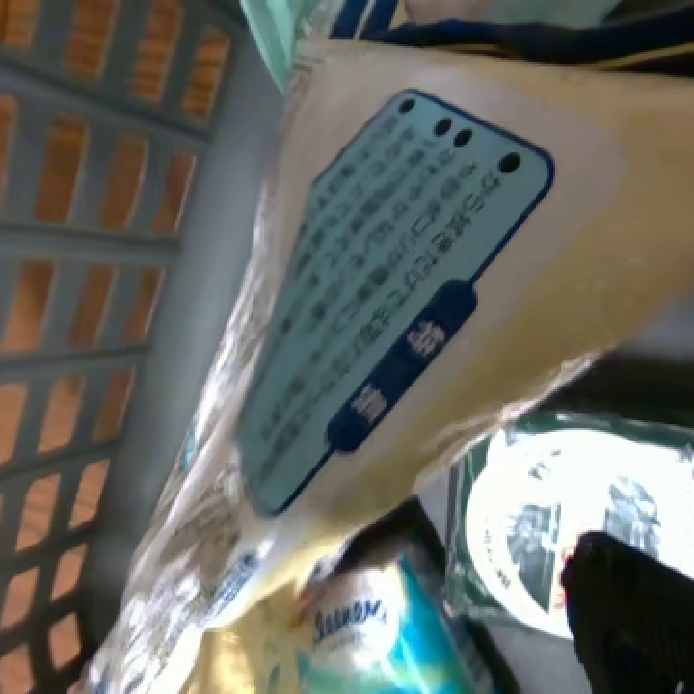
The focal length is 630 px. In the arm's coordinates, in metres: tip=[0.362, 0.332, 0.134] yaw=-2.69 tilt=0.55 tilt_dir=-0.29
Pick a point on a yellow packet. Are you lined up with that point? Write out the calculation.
Yellow packet: pixel (409, 290)
Going straight down, the gripper lands at: (250, 569)
Offset right in the image ≈ 0.023 m
Offset up in the image ≈ 0.042 m
Image right, in the arm's axes = (cos(yaw), sin(yaw)) = (cos(-2.69), sin(-2.69)) = (-0.900, -0.436)
Image up, in the arm's axes = (-sin(yaw), cos(yaw)) = (0.436, -0.900)
Move = offset right × image right + offset up × image up = 0.023 × (-0.900, -0.436) + 0.042 × (0.436, -0.900) = (-0.002, -0.048) m
Goal = tip + move = (0.362, 0.332) + (-0.002, -0.048) = (0.360, 0.284) m
Distance to move = √((-0.002)² + (-0.048)²) = 0.048 m
Lined up (within 0.02 m)? 0.048 ≥ 0.02, so no
